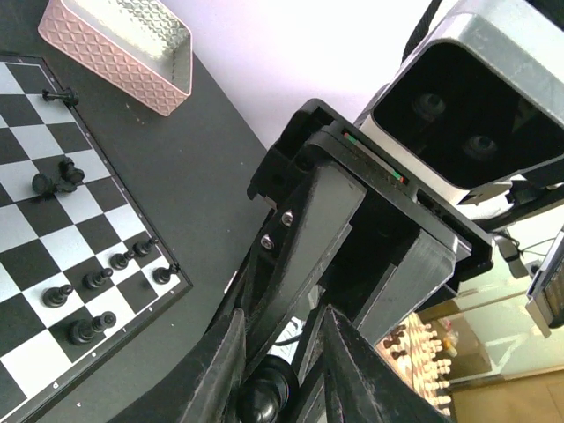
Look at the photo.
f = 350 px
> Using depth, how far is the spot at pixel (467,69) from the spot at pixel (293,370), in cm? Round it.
9 centimetres
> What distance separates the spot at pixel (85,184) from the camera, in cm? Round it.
32 centimetres
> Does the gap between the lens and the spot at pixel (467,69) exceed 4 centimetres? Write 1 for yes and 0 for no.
1
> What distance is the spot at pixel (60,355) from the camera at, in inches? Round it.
10 inches
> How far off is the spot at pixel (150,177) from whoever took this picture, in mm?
411 millimetres
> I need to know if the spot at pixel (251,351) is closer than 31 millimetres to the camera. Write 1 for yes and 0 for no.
0
